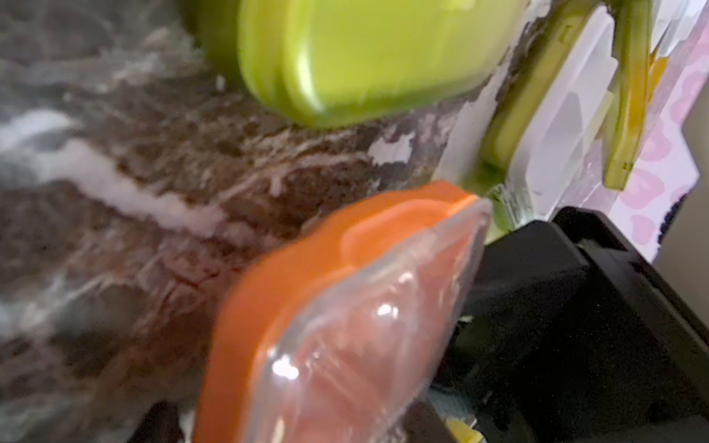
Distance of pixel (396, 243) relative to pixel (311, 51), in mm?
approximately 39 millimeters
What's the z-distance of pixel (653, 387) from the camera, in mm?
approximately 146 millimeters
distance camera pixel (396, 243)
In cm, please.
approximately 9.2 centimeters
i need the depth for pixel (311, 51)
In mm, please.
approximately 61 millimeters
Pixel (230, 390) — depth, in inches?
approximately 2.9 inches
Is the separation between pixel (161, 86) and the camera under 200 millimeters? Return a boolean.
true
